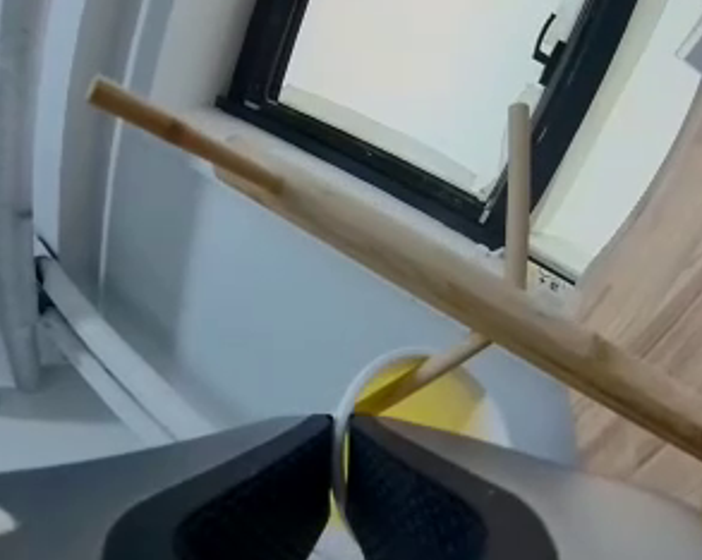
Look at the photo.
farther of the spot at pixel column 362, row 185 and the spot at pixel column 612, row 352 - the spot at pixel column 362, row 185
deeper of the spot at pixel column 557, row 113 and the spot at pixel column 190, row 285 - the spot at pixel column 190, row 285
farther from viewpoint the spot at pixel column 37, row 376 vs the spot at pixel column 37, row 156 - the spot at pixel column 37, row 376
estimated depth of the spot at pixel column 418, row 94 - 34.3 in
distance the spot at pixel column 37, row 156 to the spot at pixel column 37, row 376 - 32.9 in
